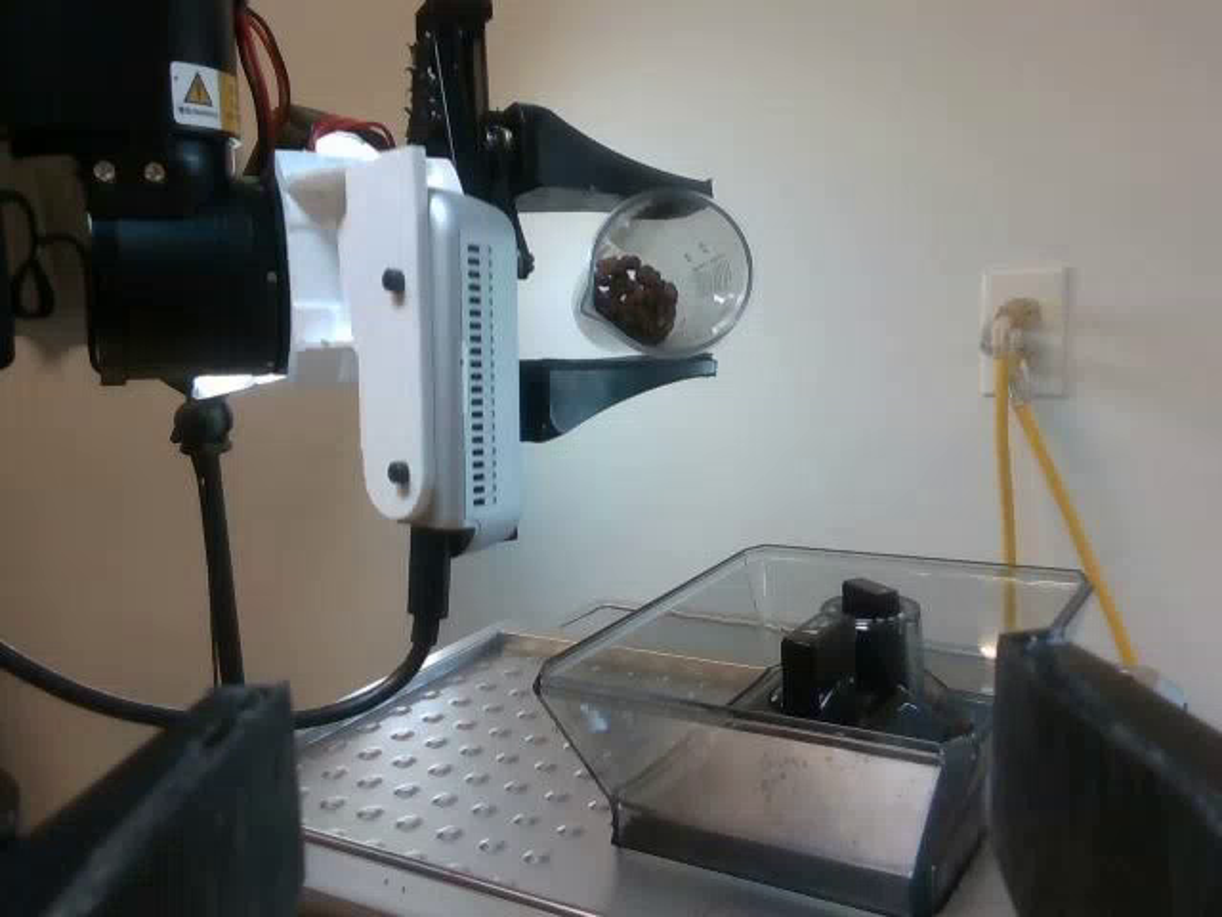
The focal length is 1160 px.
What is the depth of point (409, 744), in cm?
46.2
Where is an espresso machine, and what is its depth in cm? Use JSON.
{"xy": [442, 755], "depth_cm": 44.7}
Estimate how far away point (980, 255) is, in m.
1.152
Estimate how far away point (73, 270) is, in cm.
31.3
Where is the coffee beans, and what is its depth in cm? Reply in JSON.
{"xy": [636, 298], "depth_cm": 37.6}
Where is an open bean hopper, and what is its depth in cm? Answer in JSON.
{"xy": [728, 765], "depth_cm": 33.7}
